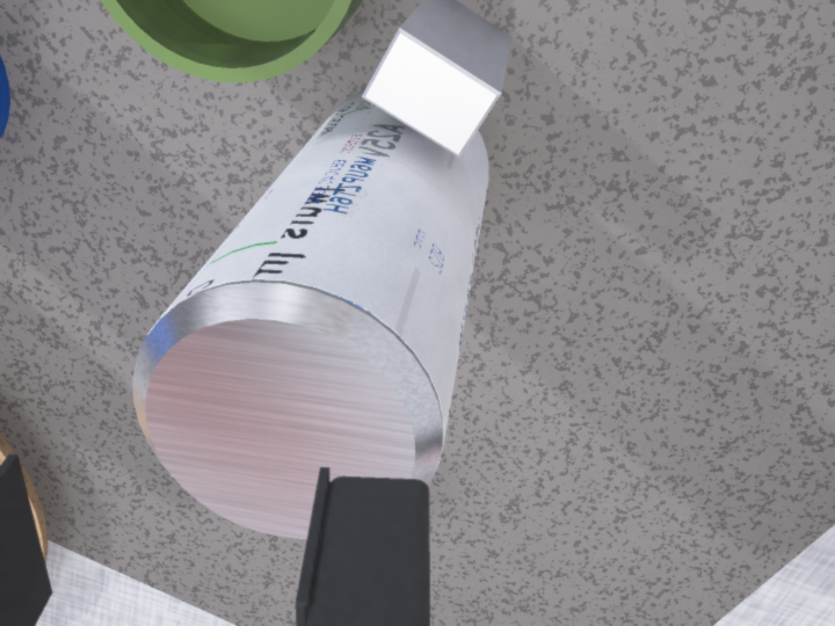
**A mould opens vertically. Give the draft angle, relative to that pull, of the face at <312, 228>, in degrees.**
~0 deg

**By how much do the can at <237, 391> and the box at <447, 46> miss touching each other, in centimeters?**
~0.6 cm

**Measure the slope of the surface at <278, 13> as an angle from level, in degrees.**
~0 deg

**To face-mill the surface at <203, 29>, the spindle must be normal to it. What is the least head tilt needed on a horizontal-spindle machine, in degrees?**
~3 deg

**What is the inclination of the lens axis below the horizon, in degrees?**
~59 deg

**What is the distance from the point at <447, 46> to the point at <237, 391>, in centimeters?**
~9.1 cm

